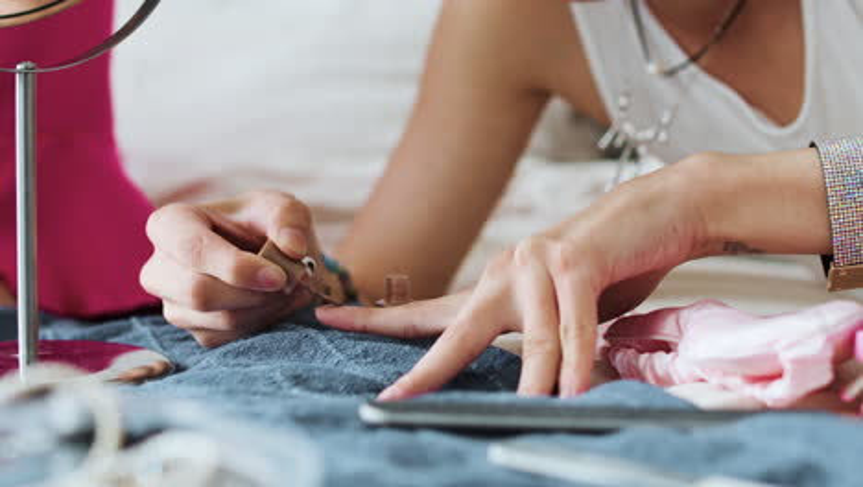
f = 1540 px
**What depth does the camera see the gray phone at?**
About 56.0 cm from the camera.

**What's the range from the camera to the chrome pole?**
71.8 cm from the camera.

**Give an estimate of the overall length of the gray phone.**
Around 14.4 cm long.

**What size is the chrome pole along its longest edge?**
Around 14.6 cm, longest side.

